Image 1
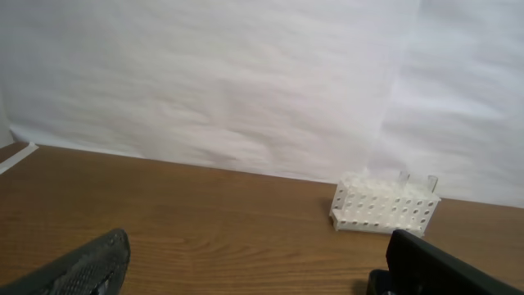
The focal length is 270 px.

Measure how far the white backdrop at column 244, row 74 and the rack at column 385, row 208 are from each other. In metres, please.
0.390 meters.
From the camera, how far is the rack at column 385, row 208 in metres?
0.496 meters.
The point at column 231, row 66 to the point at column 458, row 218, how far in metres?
0.620 meters.
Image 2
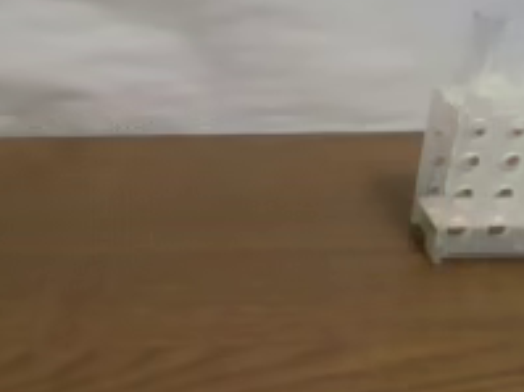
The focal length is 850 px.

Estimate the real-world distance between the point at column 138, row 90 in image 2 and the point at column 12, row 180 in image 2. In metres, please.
0.120 meters.
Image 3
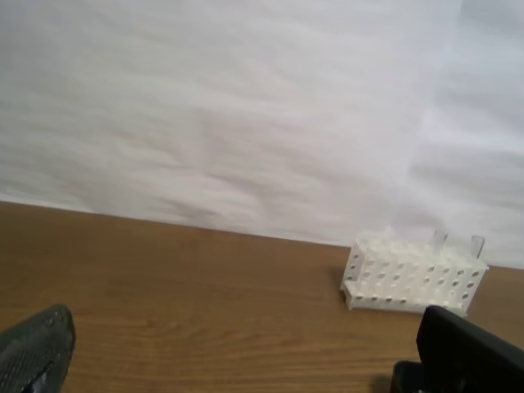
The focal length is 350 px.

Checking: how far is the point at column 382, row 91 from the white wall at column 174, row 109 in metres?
0.339 meters.
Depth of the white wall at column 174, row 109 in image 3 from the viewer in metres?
0.578 meters.
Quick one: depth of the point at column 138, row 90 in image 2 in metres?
0.621 meters.
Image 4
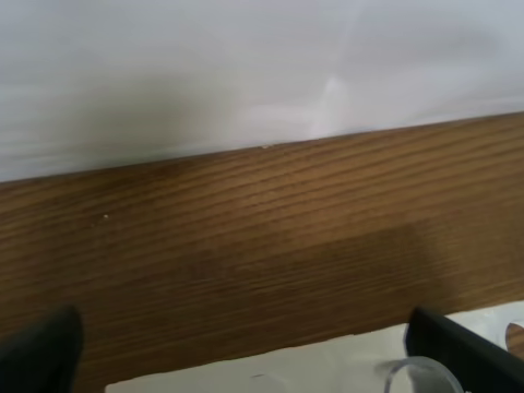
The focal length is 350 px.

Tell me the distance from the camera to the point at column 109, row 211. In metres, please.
0.228 meters.
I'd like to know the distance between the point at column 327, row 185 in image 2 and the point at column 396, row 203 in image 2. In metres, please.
0.047 meters.
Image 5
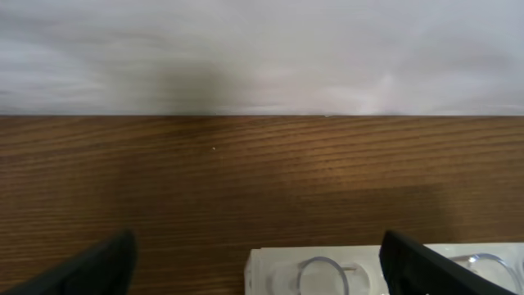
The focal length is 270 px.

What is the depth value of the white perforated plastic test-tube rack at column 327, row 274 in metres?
0.122 meters.
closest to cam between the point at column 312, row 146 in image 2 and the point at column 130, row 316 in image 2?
The point at column 130, row 316 in image 2.
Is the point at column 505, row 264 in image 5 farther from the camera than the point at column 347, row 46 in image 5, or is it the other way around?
The point at column 347, row 46 in image 5.
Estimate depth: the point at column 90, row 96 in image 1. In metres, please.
0.606 meters.
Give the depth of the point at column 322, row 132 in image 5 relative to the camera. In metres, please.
0.266 meters.
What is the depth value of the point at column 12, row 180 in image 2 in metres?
0.557 meters.
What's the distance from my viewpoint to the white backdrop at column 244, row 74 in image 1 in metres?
0.575 meters.
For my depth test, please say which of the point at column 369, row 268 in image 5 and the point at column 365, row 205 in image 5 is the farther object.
The point at column 365, row 205 in image 5.
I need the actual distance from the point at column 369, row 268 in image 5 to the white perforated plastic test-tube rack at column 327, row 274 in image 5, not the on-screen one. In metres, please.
0.020 meters.
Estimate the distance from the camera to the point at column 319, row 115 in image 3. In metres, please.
0.590 meters.
